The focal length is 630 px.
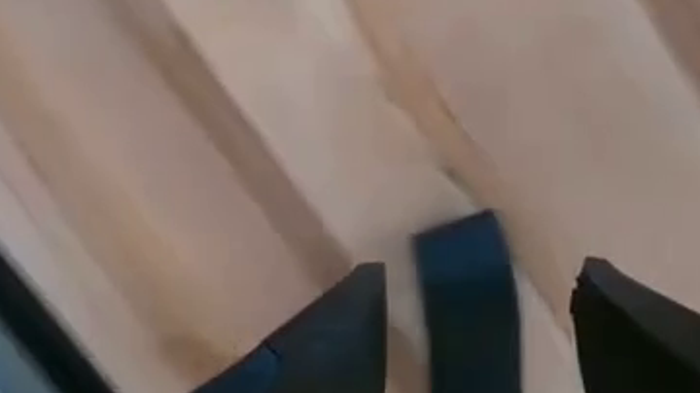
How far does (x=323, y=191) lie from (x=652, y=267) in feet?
0.25

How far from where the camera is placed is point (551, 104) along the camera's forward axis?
0.13 metres

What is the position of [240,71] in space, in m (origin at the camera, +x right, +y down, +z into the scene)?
(-0.025, -0.029, 0.151)

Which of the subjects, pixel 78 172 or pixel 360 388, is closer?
pixel 360 388

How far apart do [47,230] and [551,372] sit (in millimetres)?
143

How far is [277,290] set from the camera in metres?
0.17

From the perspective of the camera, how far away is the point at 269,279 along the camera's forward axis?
168 millimetres

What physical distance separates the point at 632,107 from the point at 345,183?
0.220 ft

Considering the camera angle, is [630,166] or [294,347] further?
[630,166]

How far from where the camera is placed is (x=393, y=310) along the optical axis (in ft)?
0.52

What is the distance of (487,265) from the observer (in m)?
0.14

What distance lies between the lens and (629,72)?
0.12m

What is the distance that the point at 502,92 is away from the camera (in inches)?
5.15

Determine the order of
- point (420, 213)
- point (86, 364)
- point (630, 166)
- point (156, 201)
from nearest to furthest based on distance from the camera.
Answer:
point (630, 166)
point (420, 213)
point (156, 201)
point (86, 364)

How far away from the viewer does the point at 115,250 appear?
0.18m

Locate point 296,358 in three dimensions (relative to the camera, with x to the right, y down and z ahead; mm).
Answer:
(-6, 17, 70)

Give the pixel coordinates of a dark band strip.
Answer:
(467, 339)
